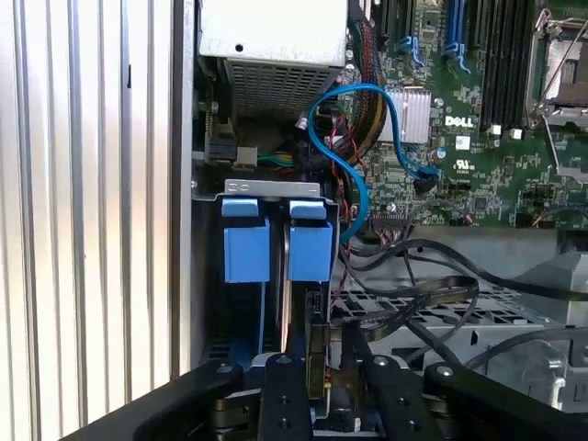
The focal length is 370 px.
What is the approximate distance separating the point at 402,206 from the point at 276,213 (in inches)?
6.92

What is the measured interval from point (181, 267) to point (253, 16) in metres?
0.108

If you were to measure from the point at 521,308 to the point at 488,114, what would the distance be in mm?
167

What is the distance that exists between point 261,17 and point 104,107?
203mm

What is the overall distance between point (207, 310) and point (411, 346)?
0.142 metres

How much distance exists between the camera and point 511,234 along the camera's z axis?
34.9 centimetres

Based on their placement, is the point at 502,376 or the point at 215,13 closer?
the point at 215,13

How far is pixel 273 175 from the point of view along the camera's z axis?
0.240 m

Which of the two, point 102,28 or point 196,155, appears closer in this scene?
point 196,155

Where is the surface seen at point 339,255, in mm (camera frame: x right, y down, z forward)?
(40, 26, 316)

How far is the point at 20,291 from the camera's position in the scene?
29.9 centimetres

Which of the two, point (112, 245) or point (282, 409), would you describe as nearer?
point (282, 409)

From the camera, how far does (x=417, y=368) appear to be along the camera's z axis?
0.247 m

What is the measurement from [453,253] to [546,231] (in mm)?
100

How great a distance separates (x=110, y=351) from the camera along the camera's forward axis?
1.029 feet

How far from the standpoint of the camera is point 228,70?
16.5 centimetres

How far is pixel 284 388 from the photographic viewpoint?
93 mm

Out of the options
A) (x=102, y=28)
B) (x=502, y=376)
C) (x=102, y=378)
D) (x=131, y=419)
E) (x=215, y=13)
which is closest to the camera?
(x=131, y=419)

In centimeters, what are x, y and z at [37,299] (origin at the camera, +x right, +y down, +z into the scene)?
(-21.5, 6.2, 30.1)

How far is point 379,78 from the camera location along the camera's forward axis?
230mm

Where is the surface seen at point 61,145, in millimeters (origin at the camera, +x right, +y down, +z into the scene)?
(-188, -65, 292)

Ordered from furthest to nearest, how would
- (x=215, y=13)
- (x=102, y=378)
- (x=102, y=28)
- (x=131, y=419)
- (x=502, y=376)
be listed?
(x=102, y=378) > (x=102, y=28) > (x=502, y=376) > (x=215, y=13) > (x=131, y=419)

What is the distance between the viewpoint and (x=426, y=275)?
0.339 meters
